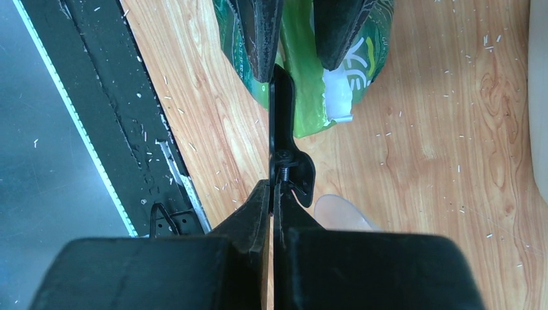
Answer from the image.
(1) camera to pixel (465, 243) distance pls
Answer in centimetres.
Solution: ~33.9 centimetres
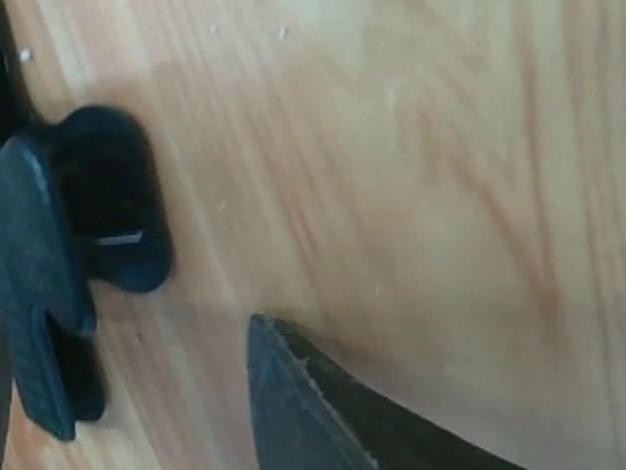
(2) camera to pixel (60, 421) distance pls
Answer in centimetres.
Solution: ~16.5 centimetres
